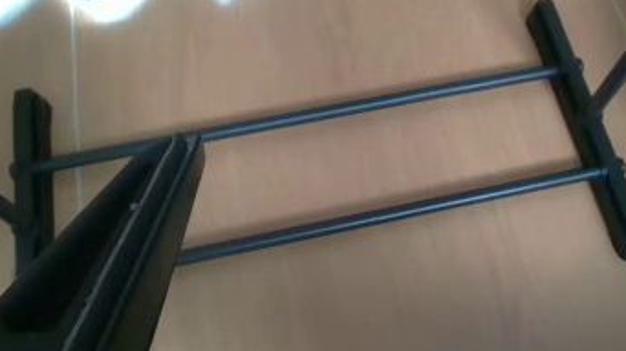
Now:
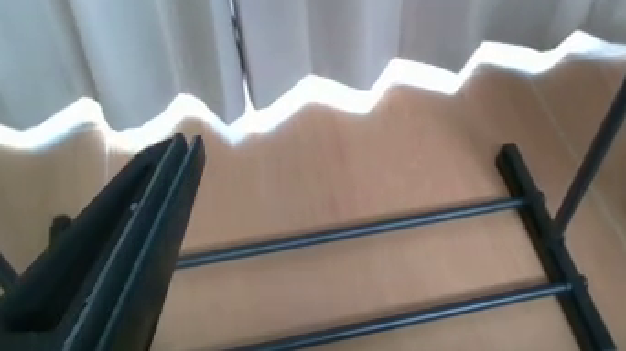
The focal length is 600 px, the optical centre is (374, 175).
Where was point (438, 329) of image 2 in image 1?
[455, 218]
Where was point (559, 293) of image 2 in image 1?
[592, 179]
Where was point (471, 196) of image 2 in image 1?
[496, 63]
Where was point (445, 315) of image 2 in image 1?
[464, 202]
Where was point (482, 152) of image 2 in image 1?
[511, 9]
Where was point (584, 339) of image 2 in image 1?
[617, 230]
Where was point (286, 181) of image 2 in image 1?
[283, 46]
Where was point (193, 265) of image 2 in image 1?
hidden
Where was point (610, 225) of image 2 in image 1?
out of view
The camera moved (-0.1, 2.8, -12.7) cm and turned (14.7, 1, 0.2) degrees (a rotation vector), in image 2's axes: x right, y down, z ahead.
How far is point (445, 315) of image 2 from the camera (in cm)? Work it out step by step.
In image 1: (464, 202)
Lens distortion: small
Without the rotation = (464, 202) rotated by (-14.7, -1, -0.2) degrees = (458, 361)
Disparity in y = 361 - 315 = 46 px
Pixels from centre = 361 - 175 = 186 px
Depth = (focal length * move down - pixels from centre * move ahead) / disparity = (600 * 2.8 - 186 * (-12.7)) / 46 = (1680 - (-2362.2)) / 46 = 4042.2 / 46 = 87.9 cm
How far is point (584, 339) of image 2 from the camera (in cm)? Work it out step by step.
In image 1: (617, 230)
Lens distortion: small
Without the rotation = (617, 230) rotated by (-14.7, -1, -0.2) degrees = (619, 391)
Disparity in y = 391 - 339 = 52 px
Pixels from centre = 391 - 175 = 216 px
Depth = (focal length * move down - pixels from centre * move ahead) / disparity = (600 * 2.8 - 216 * (-12.7)) / 52 = (1680 - (-2743.2)) / 52 = 4423.2 / 52 = 85.1 cm
